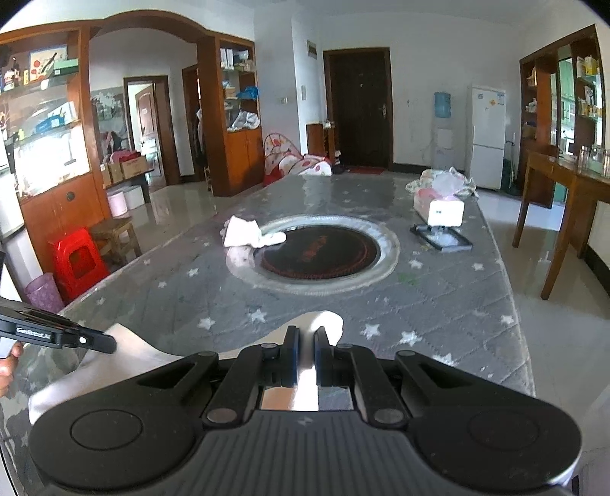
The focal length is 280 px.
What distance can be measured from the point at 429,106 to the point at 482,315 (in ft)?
13.798

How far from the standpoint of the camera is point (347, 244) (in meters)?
0.531

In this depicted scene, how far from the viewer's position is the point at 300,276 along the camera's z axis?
17.30 inches

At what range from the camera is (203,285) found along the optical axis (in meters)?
0.431

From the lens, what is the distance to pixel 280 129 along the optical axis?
3.600m

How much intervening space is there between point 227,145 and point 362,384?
356.7cm

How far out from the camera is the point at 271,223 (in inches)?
25.63

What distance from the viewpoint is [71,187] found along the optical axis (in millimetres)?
1484

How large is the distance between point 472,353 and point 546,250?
2.424m

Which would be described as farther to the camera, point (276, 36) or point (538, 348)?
point (276, 36)

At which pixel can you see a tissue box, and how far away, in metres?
(438, 206), 0.549 metres

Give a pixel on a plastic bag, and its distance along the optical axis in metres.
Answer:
(446, 179), 0.591 metres

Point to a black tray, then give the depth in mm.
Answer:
(440, 237), 515 mm

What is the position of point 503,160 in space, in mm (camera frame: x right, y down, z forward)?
(2663, -1392, 2938)

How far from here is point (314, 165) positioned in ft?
9.617

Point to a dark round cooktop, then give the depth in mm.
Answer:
(320, 254), 501 mm

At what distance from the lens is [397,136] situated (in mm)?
3864

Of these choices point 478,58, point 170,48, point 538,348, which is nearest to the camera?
point 538,348

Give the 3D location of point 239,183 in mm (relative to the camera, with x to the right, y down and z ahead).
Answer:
(-853, -1050, 3526)

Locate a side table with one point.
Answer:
[564, 176]

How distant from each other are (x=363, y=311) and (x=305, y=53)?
424.9 centimetres

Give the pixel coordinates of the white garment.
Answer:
[328, 322]

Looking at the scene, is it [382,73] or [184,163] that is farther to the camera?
[184,163]
